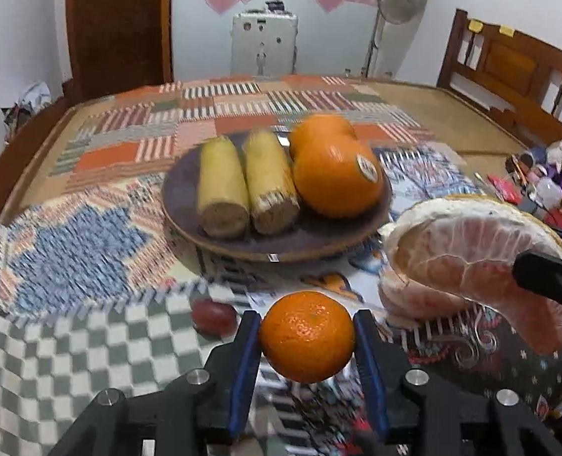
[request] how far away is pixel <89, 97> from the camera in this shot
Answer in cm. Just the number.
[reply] 214.5
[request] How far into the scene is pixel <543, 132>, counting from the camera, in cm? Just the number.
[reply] 90.1
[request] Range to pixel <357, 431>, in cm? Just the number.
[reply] 12.5
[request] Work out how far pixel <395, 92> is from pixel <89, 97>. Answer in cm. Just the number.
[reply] 245.4
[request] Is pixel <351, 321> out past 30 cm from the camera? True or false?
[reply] False
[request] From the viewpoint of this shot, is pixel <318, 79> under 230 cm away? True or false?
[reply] True
